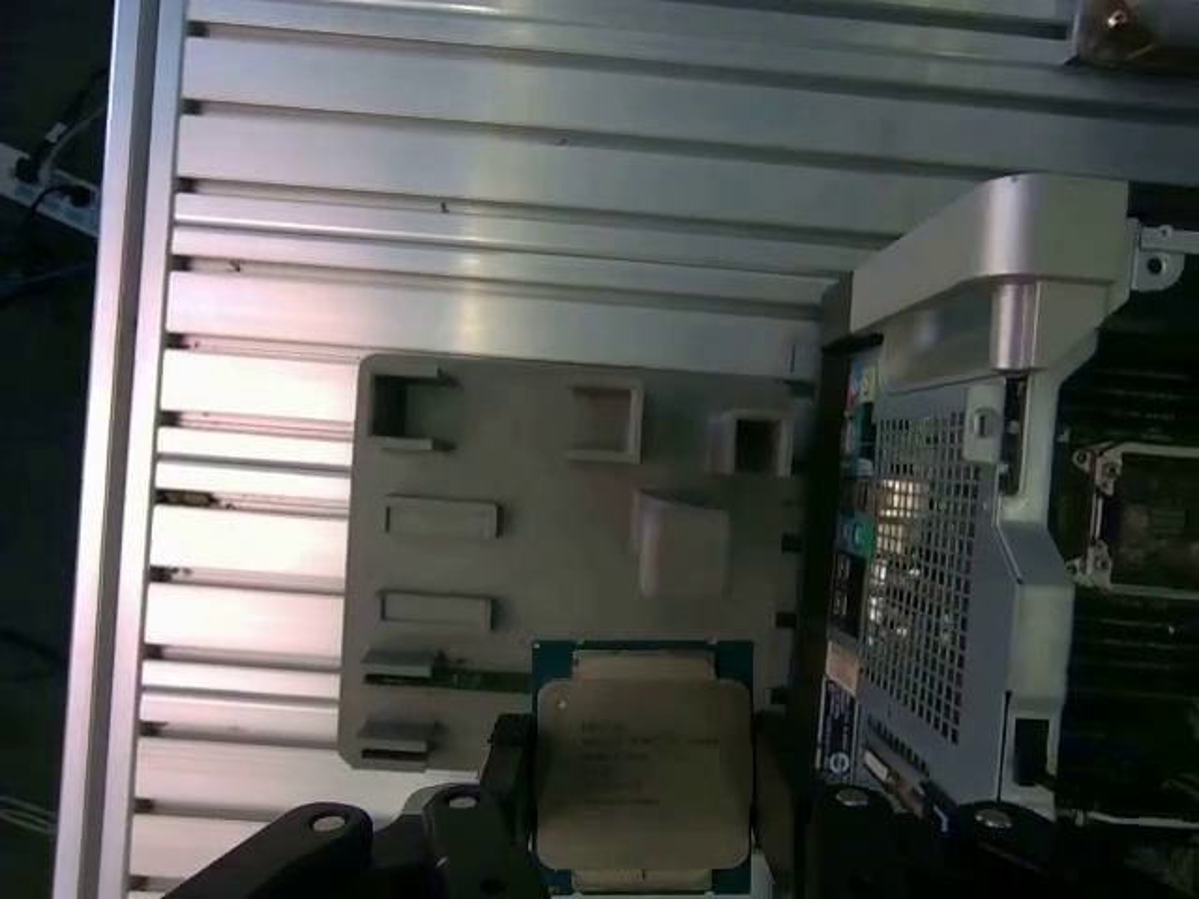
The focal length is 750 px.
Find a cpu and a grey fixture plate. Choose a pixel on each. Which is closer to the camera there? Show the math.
Cpu: pixel (643, 759), depth ≈ 14.8 cm
Grey fixture plate: pixel (562, 544), depth ≈ 37.2 cm
Comparison: 14.8 < 37.2
Closer: cpu
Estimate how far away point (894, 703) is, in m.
0.287
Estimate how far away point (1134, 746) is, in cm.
36.8
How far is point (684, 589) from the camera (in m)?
0.235
